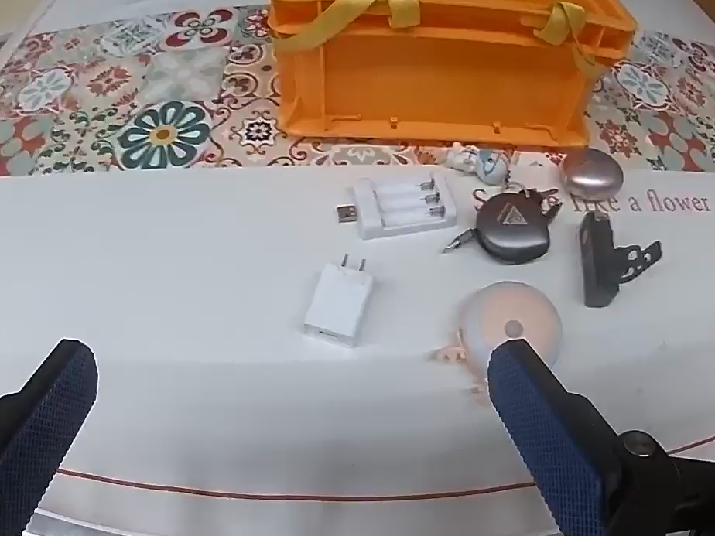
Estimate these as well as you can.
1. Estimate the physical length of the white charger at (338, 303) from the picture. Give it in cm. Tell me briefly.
Looks like 5.0 cm.
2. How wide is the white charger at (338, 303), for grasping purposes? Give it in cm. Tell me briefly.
Somewhere near 3.4 cm.
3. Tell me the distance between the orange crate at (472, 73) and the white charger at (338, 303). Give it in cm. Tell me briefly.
The distance is about 21.2 cm.
